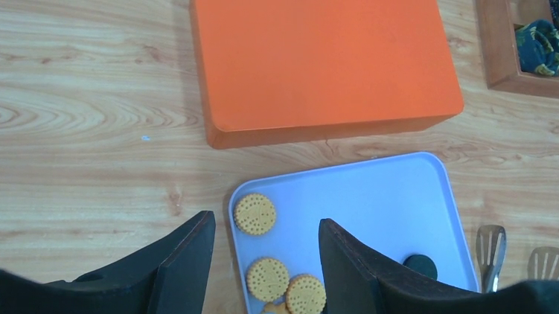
- Tell me whether the jaws would still fall short of the orange box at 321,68 once pushed 5 inches along their axis. Yes or no?
= Yes
- Robot, how far forward along the gripper's axis is the tray at 385,196 from your fingertips in inches? Number only.
= 7.0
- Is the gripper pointing at the orange box tightly enough, meaning within 2 inches? Yes or no?
= No
- Sideways move to line up with the tray at 385,196, please. (Unit: inches) Number only. Positive means right.
= 6.0
